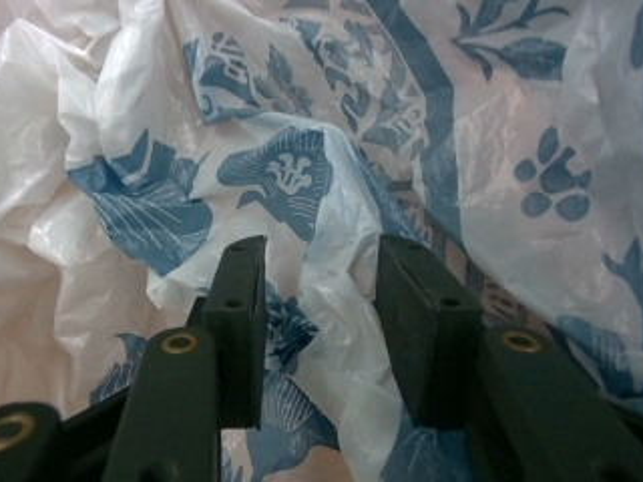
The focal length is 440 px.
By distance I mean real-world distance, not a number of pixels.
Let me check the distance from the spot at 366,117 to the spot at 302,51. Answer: approximately 37 millimetres
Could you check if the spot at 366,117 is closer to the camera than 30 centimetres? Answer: yep
